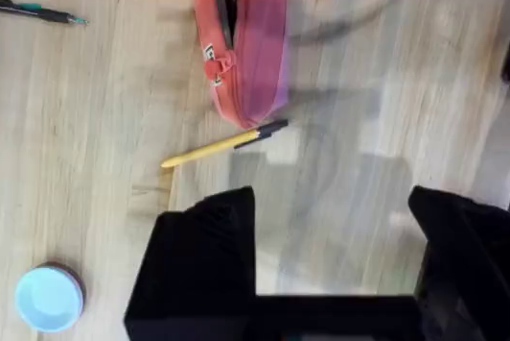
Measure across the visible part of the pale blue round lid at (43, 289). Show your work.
Physical size ≈ 8.1 cm
Endpoints: (26, 272), (75, 322)
Size in the image = √((75 - 26)² + (322 - 272)²) = 70 px
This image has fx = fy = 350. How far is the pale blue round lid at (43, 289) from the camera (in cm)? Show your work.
Distance from the camera = focal length · physical size / size in the image = 350 · 8.1 / 70 = 40.5 cm
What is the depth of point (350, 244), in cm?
38.4
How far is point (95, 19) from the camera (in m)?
0.38
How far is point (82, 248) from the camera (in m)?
0.41
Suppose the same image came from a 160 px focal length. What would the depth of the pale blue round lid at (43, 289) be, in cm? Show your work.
Distance from the camera = focal length · physical size / size in the image = 160 · 8.1 / 70 = 18.5 cm
